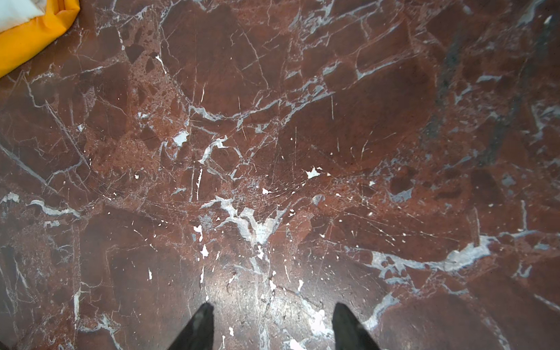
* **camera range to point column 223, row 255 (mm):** 239
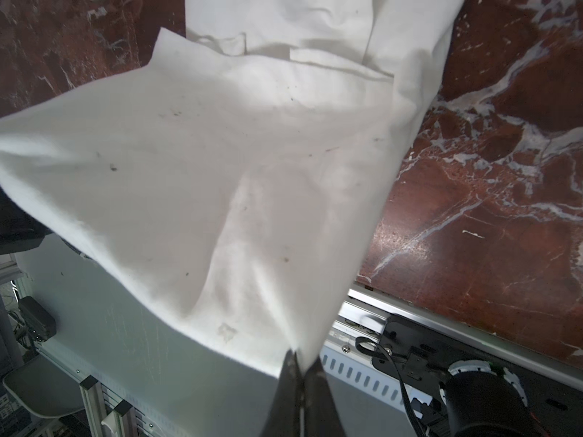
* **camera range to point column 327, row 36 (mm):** 201
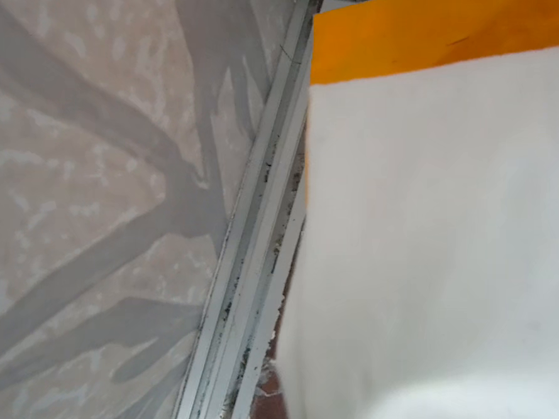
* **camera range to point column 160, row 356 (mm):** 312
